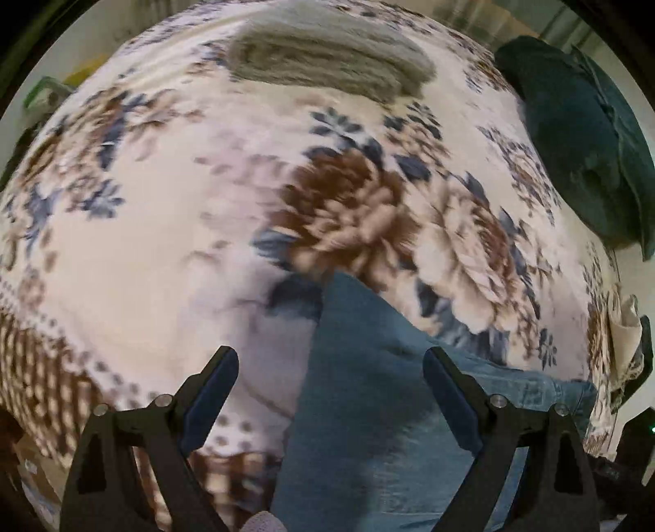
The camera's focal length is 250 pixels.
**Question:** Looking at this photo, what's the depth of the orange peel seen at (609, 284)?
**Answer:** Not in frame

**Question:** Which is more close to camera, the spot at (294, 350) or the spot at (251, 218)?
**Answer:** The spot at (294, 350)

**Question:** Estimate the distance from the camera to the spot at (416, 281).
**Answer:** 23.0 centimeters

